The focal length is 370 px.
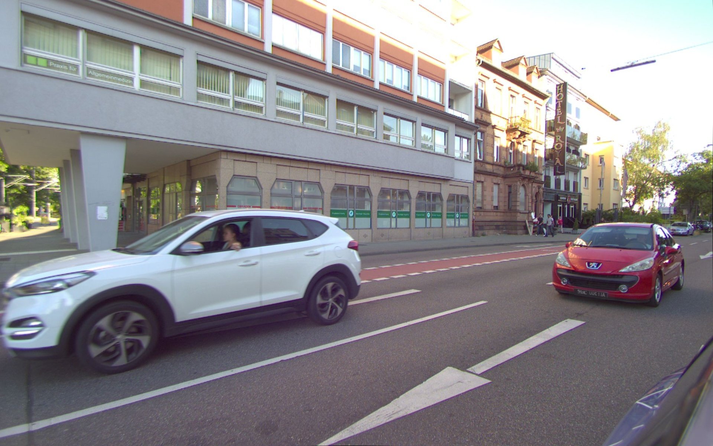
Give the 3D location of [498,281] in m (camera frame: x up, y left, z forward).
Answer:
(-1.49, -3.61, 9.04)

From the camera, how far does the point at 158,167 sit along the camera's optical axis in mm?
21306

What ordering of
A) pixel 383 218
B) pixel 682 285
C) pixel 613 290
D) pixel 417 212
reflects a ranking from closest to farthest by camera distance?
pixel 613 290 < pixel 682 285 < pixel 383 218 < pixel 417 212

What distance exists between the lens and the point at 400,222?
73.6ft

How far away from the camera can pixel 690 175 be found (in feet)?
133

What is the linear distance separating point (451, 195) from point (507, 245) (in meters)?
6.41

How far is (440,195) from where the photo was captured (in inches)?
1004

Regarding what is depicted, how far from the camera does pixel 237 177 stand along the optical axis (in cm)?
1554

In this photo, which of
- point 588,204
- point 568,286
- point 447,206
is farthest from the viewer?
point 588,204

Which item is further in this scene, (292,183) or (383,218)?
(383,218)

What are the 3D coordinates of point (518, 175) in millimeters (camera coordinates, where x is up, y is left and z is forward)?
(3395, -13703, 30376)

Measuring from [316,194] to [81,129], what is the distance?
377 inches

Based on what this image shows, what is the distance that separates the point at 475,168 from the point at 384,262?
17498 millimetres

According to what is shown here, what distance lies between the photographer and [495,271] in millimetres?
10708

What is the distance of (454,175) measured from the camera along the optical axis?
2535 centimetres

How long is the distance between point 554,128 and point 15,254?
133 ft

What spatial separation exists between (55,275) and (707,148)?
60818mm

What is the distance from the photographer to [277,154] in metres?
16.5

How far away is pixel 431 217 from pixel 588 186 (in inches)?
1227

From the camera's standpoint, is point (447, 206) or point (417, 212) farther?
point (447, 206)

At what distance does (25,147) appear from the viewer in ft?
49.1

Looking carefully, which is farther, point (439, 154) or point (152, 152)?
point (439, 154)

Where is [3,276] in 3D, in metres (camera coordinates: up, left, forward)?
(-1.37, 8.61, 9.12)
